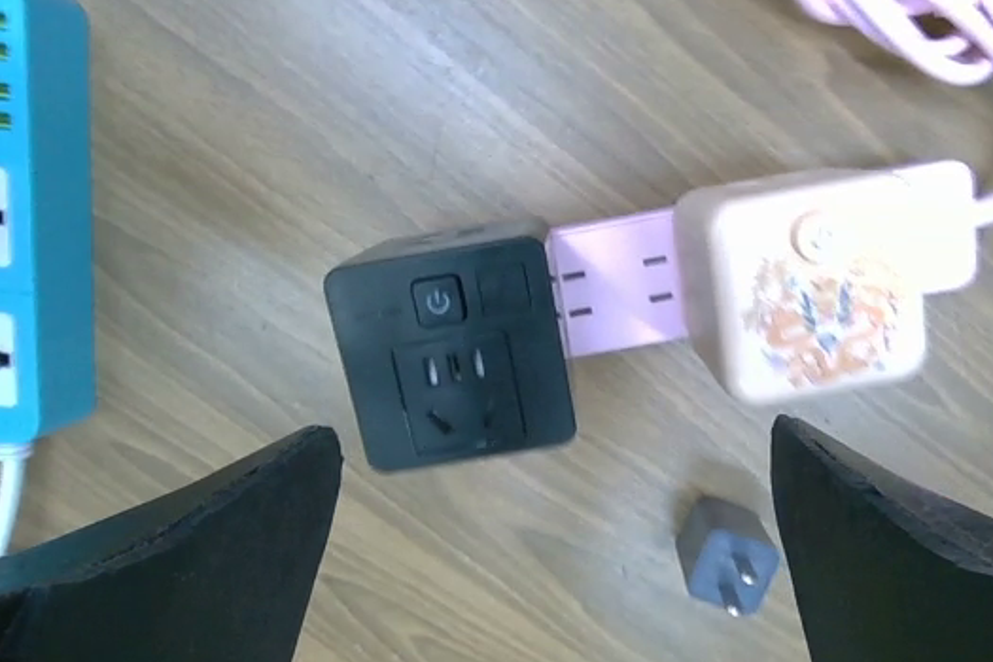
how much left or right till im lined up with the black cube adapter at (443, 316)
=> 0.03 m left
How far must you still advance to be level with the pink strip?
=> 0.10 m
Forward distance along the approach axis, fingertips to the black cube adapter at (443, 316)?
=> 0.05 m
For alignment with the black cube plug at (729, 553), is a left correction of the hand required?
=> No
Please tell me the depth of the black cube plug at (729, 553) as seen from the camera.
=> 0.26 m
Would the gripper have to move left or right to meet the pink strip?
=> Right
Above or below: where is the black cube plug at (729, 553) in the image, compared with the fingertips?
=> Below
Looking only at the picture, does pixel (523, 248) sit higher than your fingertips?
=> Yes
